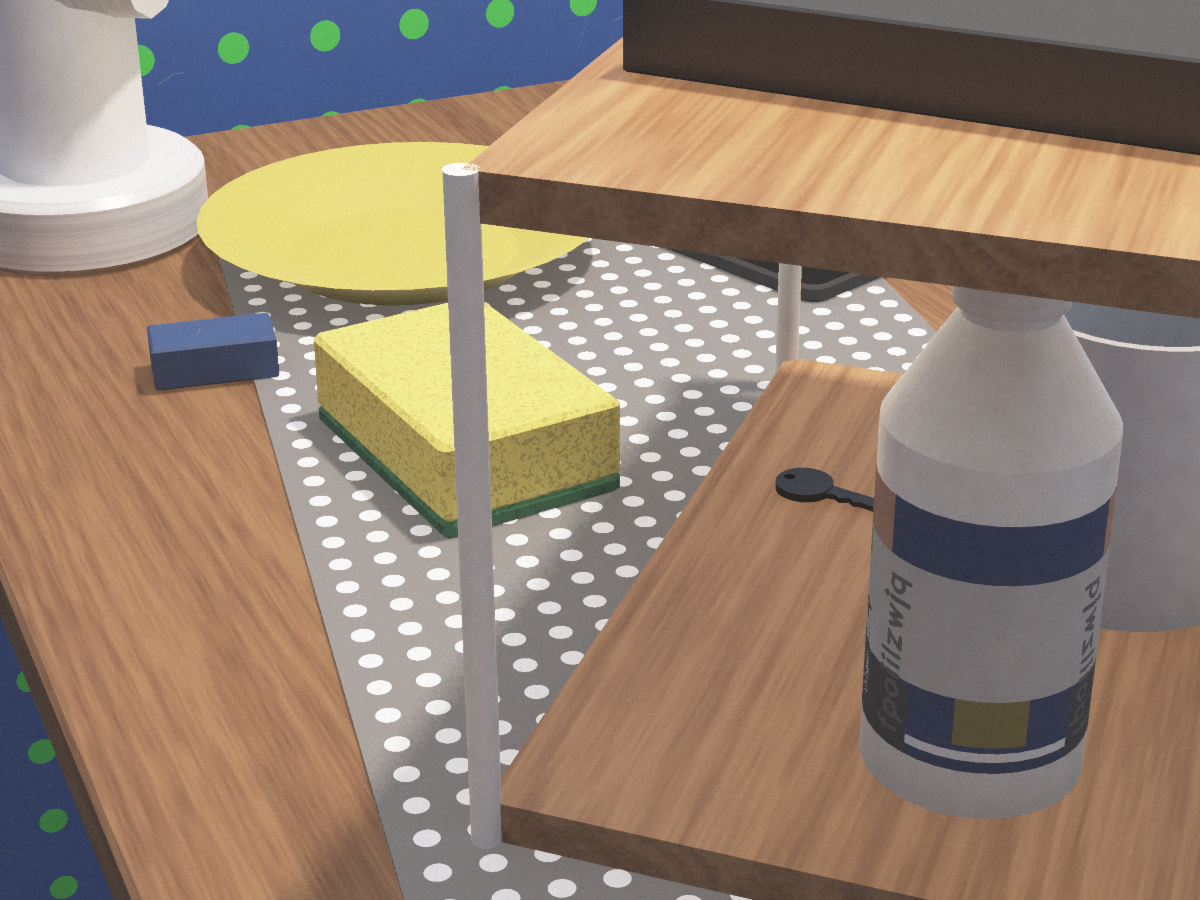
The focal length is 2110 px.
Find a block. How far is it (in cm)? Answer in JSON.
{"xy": [213, 351], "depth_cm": 83.9}
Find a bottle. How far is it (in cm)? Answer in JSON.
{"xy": [988, 561], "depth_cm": 53.6}
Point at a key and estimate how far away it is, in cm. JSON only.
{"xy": [817, 488], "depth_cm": 73.3}
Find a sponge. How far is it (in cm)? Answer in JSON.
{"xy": [411, 415], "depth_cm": 73.9}
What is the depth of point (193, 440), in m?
0.806
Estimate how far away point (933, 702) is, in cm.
56.1
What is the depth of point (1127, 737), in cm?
60.6
